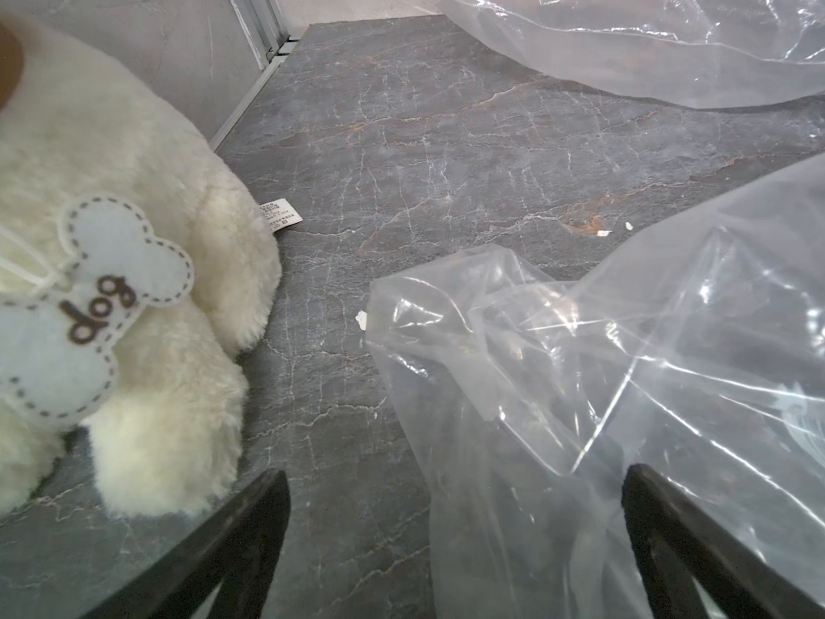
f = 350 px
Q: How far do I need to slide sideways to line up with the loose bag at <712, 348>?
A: 10.7 centimeters to the right, more or less.
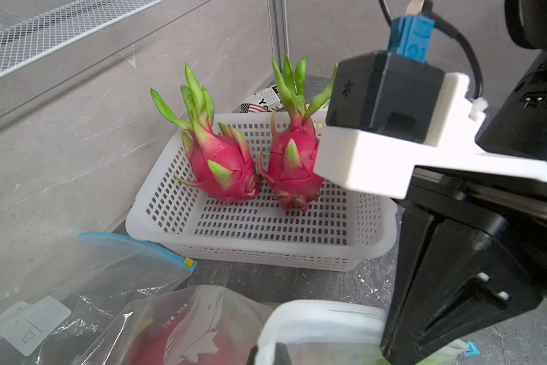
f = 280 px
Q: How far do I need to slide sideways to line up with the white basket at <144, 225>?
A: 17.2 centimeters to the left, more or less.
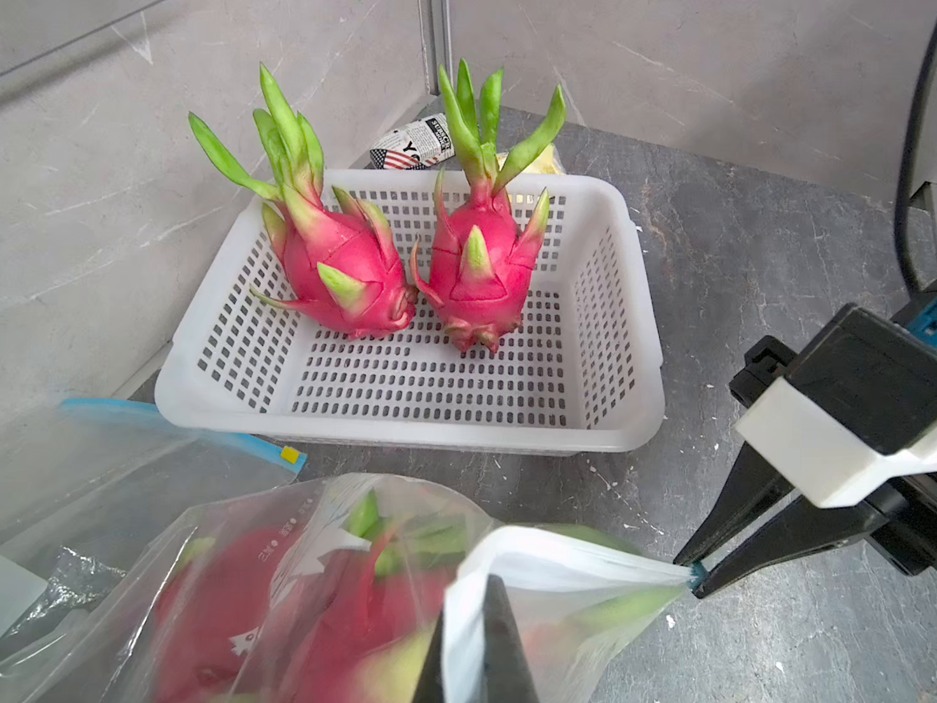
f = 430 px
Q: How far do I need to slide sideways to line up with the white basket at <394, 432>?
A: 5.1 centimeters to the left, more or less.
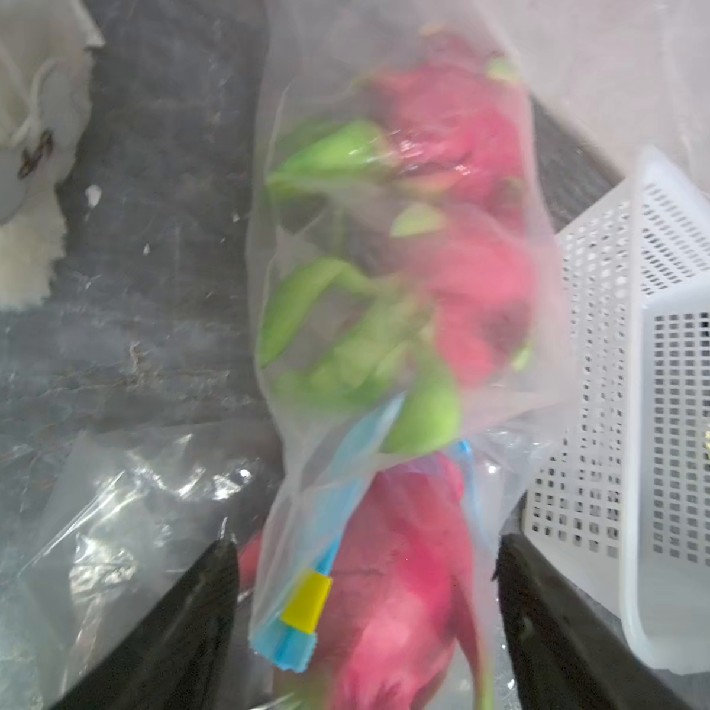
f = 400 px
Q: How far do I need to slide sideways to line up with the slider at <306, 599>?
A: 1.7 centimeters to the left, more or less.
